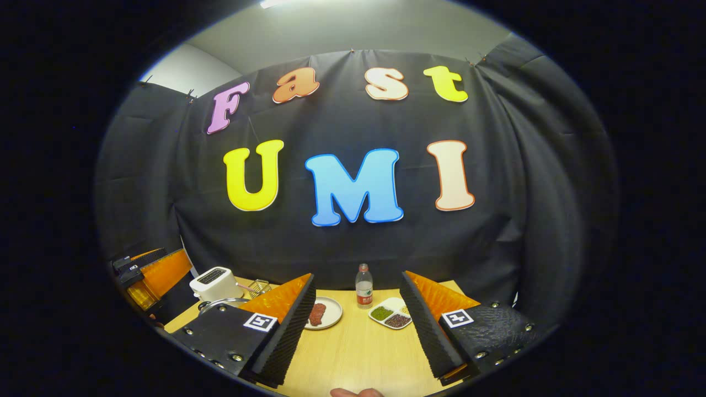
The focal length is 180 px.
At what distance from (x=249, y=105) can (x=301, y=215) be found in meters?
0.691

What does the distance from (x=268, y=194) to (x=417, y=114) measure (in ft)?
2.346

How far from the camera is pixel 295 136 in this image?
65.3 cm

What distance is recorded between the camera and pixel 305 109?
0.640 meters

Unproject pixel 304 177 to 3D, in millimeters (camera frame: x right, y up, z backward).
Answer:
(-192, 112, -662)

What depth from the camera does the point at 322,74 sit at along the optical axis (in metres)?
0.621

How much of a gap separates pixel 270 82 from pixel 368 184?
789 mm

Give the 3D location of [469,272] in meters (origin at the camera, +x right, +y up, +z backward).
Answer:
(0.519, -0.354, -0.616)

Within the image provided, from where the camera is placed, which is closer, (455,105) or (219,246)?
(455,105)

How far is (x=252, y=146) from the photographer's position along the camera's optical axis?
66.3 cm

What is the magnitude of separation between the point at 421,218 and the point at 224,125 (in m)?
1.081

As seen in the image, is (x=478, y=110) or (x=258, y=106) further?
(x=258, y=106)

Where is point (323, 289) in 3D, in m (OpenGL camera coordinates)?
(-0.138, -0.446, -0.704)

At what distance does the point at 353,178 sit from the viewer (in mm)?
652

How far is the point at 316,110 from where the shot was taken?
2.090 ft

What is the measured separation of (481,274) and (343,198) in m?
0.738

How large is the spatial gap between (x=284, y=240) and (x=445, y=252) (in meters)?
0.671

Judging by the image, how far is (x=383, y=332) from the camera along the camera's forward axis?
0.419 metres

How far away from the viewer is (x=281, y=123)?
2.137ft

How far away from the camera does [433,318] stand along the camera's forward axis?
0.066m
